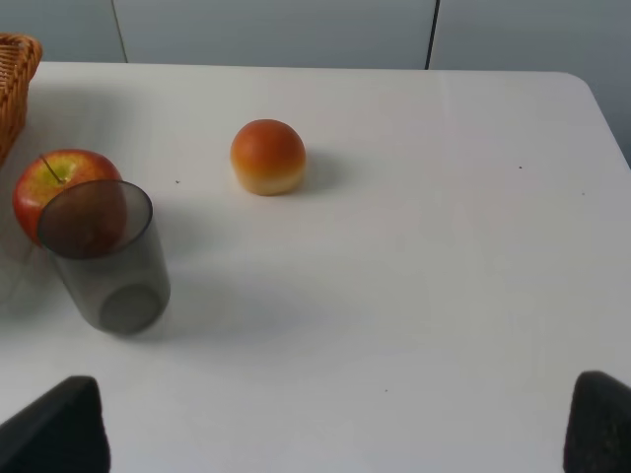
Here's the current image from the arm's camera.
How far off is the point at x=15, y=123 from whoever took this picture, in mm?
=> 552
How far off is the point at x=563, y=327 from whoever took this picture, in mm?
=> 449
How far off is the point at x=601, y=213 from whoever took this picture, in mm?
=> 532
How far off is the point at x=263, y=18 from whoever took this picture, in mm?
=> 738
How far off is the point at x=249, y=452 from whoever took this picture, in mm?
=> 375
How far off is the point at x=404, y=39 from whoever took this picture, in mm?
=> 747
